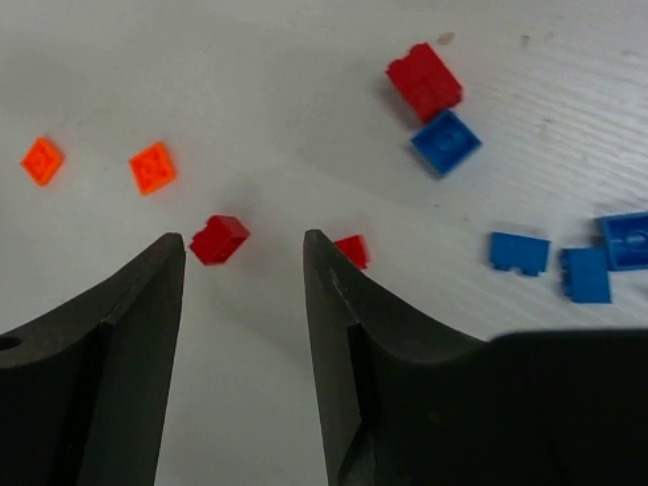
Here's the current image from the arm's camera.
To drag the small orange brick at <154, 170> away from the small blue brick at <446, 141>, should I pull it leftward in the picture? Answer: yes
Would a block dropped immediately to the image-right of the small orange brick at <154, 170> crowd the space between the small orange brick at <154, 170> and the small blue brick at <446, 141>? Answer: yes
